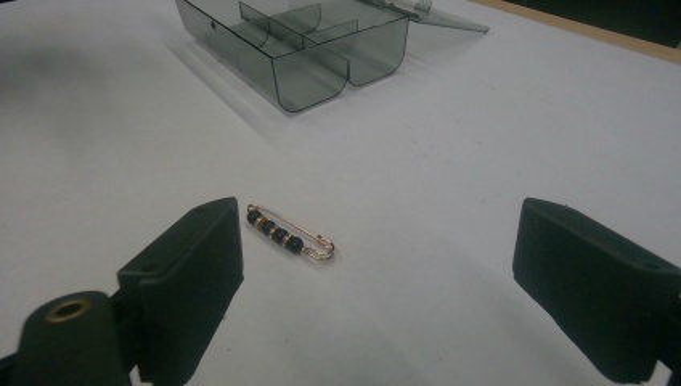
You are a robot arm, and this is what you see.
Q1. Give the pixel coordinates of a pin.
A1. (291,232)

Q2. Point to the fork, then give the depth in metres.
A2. I don't see any fork in this image.

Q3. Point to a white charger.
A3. There isn't a white charger in this view.

